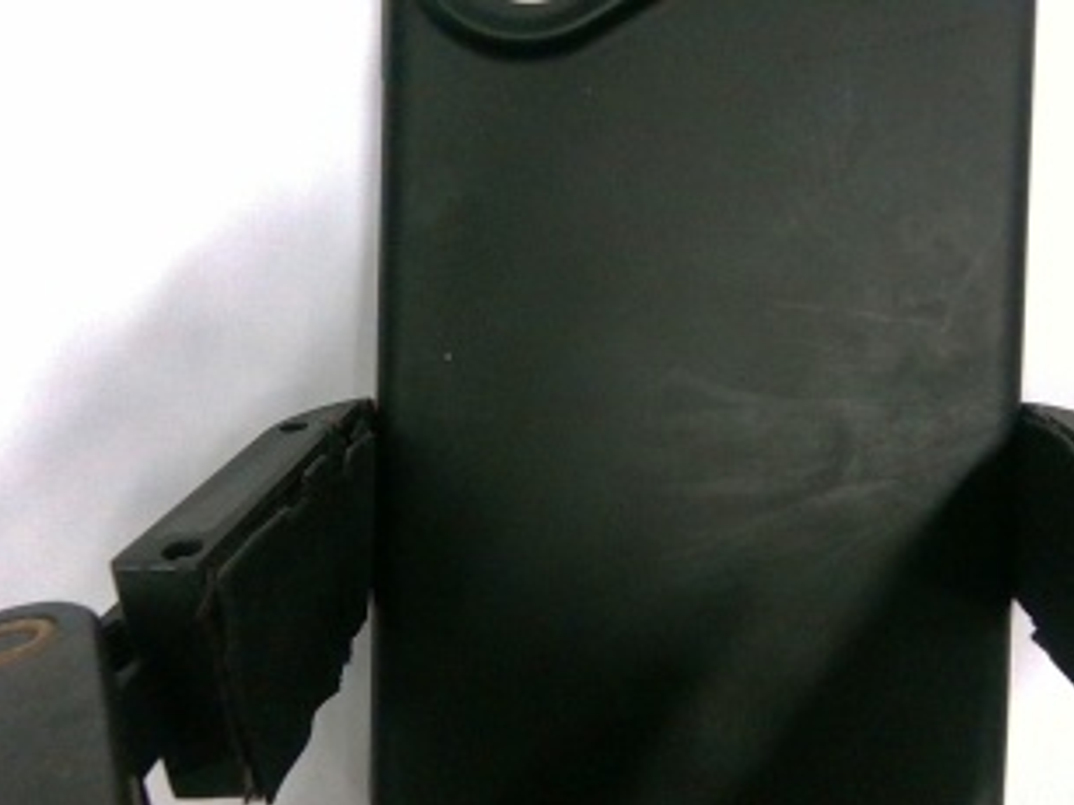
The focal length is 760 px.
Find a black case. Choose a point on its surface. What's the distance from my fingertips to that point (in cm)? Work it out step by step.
Where the fingertips would meet: at (684, 471), depth ≈ 11.4 cm
Black case: at (704, 215), depth ≈ 8.7 cm
Forward = object depth - fingertip depth = 8.7 - 11.4 = -2.7 cm
Right of the fingertips ≈ 0.0 cm
Down from the fingertips ≈ -3.1 cm
Straight-line distance = sqrt(forward^2 + right^2 + down^2) = sqrt((-2.7)^2 + 0.0^2 + (-3.1)^2) = 4.1 cm
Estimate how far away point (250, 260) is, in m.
0.098
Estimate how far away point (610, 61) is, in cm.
8.7
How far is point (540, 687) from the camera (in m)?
0.089
